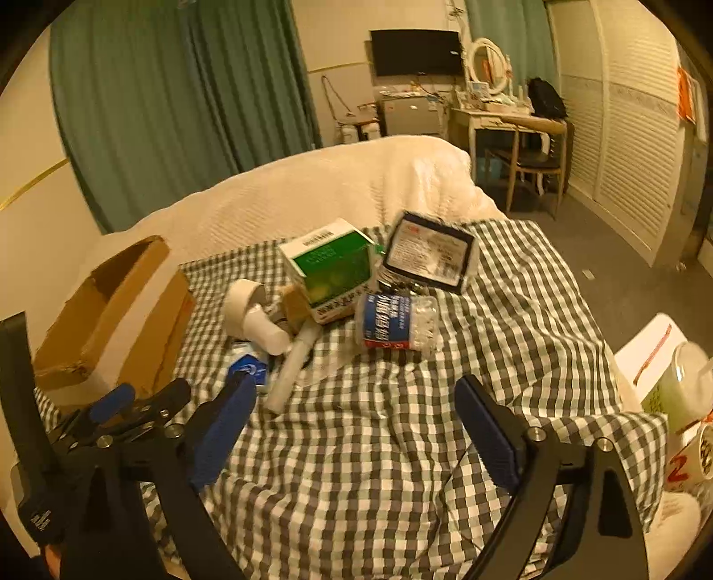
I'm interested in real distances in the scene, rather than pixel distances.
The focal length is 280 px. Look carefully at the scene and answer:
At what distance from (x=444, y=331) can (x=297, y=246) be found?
7.19 inches

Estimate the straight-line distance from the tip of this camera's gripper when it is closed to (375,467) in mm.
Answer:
124

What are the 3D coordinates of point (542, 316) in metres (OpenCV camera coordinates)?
(0.193, 0.019, 0.237)

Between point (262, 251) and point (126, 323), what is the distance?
25.9 centimetres

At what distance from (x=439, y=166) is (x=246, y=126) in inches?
77.41

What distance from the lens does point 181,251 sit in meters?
0.508

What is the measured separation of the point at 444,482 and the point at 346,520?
0.085 m

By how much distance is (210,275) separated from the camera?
45.3 cm

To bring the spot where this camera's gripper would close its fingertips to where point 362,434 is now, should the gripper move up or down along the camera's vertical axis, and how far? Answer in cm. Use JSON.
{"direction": "down", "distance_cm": 8.4}

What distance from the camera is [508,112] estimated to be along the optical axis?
141.4 cm

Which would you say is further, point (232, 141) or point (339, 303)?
point (232, 141)

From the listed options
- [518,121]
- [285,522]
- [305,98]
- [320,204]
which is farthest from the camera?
[305,98]

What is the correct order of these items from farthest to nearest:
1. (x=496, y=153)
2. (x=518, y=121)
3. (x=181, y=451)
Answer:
(x=496, y=153), (x=518, y=121), (x=181, y=451)

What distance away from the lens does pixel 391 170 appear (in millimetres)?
530

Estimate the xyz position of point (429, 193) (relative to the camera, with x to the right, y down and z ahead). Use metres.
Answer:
(0.139, -0.196, 0.478)

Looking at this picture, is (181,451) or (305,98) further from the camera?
(305,98)

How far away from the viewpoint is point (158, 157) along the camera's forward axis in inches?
44.03

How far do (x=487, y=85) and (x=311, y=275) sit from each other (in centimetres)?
221.3

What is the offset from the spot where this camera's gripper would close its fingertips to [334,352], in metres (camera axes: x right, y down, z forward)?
(-0.024, 0.023, 0.170)

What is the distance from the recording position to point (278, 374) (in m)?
0.280

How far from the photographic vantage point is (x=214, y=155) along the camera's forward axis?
68.55 inches

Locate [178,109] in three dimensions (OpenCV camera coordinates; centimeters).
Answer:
(-118.9, -126.7, 121.9)

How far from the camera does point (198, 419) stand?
0.074 m

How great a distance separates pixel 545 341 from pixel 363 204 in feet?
1.259

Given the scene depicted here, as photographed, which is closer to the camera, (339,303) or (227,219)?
(339,303)

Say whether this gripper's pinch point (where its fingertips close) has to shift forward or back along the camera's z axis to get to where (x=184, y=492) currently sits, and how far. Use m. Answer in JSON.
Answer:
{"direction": "back", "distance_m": 0.083}

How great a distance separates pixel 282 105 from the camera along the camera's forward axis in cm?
169.3
